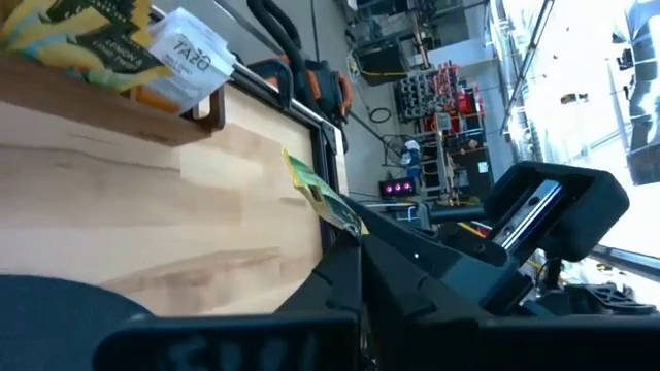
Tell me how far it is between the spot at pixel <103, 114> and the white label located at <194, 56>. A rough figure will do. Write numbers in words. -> eighty-three millimetres
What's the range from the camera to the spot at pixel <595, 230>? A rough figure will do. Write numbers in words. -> one hundred fifty millimetres
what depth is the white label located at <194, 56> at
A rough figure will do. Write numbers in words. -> two hundred seventy-two millimetres
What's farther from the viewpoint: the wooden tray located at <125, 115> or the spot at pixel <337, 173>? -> the spot at pixel <337, 173>
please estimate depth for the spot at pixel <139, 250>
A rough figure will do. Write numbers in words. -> two hundred eighty-two millimetres
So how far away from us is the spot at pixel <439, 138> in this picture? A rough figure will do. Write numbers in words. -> four thousand five hundred thirty-four millimetres
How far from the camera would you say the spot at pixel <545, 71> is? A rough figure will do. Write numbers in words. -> four thousand four hundred eighteen millimetres
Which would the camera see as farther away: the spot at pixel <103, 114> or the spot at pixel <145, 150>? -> the spot at pixel <145, 150>
